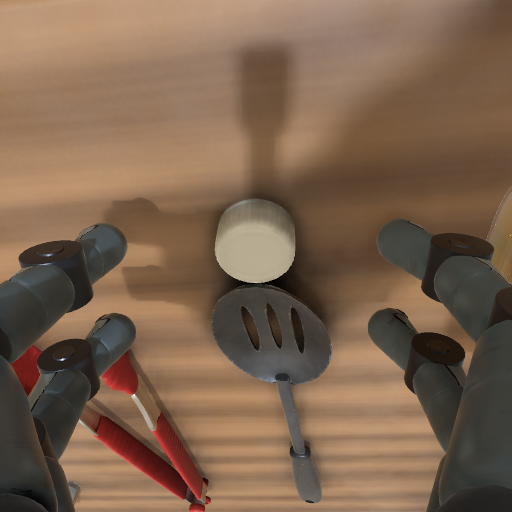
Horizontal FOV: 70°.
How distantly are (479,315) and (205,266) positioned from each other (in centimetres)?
13.4

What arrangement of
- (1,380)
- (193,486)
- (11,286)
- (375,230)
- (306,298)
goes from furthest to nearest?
(193,486)
(306,298)
(375,230)
(11,286)
(1,380)

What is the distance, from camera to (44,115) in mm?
144

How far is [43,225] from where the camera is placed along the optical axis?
179mm

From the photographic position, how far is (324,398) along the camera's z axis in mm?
270

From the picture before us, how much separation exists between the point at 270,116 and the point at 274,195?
35mm

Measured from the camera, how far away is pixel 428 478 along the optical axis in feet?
1.17

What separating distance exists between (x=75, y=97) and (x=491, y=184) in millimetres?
170

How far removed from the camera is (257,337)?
227mm

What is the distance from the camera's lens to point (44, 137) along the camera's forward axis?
0.490 ft

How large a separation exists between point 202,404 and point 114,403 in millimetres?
71

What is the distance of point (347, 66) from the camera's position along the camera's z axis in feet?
0.42

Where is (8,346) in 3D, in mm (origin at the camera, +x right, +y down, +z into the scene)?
(-53, 19, 78)

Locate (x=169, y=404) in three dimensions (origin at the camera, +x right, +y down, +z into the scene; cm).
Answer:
(-6.8, 11.7, 28.7)

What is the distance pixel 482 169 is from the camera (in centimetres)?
14.9

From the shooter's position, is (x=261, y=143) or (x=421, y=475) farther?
(x=421, y=475)

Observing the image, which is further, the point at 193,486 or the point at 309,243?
the point at 193,486

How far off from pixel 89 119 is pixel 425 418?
300 millimetres

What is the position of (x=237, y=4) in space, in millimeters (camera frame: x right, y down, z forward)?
(-6, -81, 117)

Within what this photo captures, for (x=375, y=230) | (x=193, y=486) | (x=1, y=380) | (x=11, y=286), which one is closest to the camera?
(x=1, y=380)

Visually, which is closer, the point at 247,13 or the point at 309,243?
the point at 247,13

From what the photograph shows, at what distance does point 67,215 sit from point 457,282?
0.541ft

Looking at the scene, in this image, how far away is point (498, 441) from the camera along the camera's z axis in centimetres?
4.6
